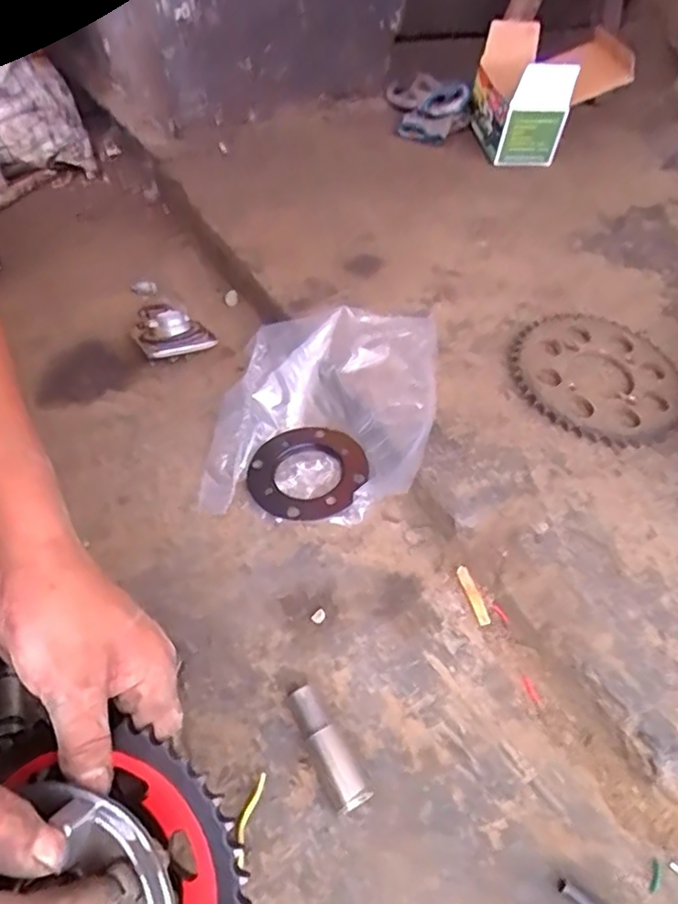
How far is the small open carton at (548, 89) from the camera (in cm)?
87.4
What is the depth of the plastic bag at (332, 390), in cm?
57.1
